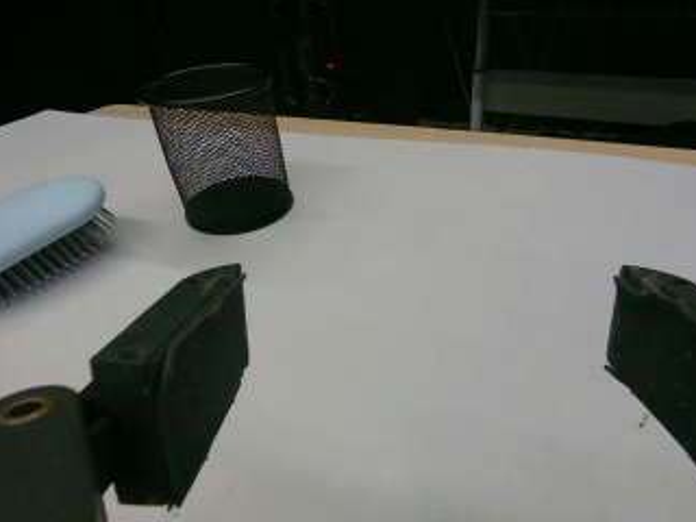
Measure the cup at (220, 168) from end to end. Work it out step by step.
Real size ≈ 12.7 cm
Edges: (202, 65), (232, 232)
Apparent size = √((232 - 202)² + (232 - 65)²) = 170 px
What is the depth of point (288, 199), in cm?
36.3
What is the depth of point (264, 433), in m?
0.207
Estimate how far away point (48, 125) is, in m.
0.556
